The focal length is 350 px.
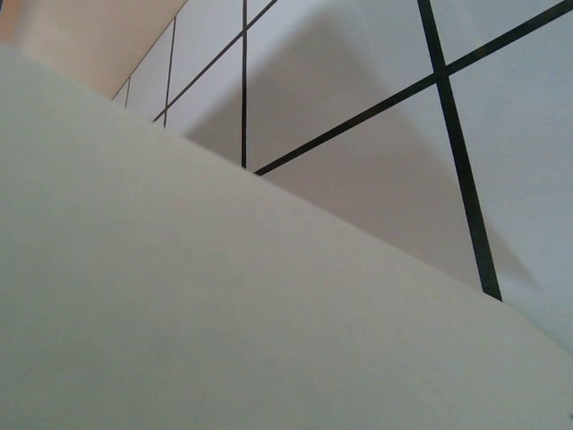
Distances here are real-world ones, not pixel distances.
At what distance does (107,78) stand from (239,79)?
0.831ft

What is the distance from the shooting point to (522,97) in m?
0.092

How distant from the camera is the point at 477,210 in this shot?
0.094 meters

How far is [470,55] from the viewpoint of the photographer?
104 millimetres

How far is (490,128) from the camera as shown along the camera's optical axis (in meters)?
0.096

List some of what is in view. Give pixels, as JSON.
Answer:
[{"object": "paper box", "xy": [224, 313]}]

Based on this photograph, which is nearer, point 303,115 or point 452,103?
point 452,103

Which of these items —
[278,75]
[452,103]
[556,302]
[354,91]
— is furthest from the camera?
[278,75]

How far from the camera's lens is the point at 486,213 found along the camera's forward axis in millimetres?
92

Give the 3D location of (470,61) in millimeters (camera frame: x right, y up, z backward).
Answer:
(55, 47, -104)

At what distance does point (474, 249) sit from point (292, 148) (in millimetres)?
87

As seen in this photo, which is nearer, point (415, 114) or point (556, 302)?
point (556, 302)

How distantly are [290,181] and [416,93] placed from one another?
0.196 feet

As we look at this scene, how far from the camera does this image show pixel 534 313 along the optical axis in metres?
0.080

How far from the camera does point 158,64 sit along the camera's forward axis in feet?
1.033

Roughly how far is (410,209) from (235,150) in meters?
0.109

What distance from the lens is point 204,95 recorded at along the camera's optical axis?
23.2cm

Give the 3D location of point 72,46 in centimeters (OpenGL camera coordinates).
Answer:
(-20.6, 16.6, -33.8)
